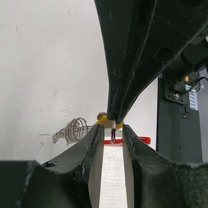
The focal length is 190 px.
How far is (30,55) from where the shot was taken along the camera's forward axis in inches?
15.25

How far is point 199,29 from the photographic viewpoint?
0.072 metres

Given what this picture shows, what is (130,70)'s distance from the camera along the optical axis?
109 mm

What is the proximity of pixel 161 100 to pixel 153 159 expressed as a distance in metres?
0.409

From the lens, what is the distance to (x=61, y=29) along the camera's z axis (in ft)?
1.439

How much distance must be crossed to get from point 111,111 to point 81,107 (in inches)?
9.76

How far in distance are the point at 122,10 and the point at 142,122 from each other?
35.6 centimetres

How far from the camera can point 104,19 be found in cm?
9.2

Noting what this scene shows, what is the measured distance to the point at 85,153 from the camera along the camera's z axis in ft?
0.286

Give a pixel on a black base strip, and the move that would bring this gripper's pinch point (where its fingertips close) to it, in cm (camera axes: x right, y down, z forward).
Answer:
[177, 121], offset (17.8, 2.4, 31.0)

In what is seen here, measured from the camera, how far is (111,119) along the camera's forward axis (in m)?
0.148

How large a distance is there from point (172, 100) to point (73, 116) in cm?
25.9

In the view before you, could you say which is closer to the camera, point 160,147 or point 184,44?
point 184,44

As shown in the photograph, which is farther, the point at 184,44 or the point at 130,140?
the point at 130,140

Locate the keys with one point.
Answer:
(73, 130)

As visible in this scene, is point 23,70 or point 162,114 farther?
point 162,114

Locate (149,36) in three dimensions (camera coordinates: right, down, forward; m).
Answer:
(0.021, -0.031, 0.086)

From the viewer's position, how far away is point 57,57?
407 mm

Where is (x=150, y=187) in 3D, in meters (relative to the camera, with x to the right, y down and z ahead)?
(0.011, 0.019, 0.042)
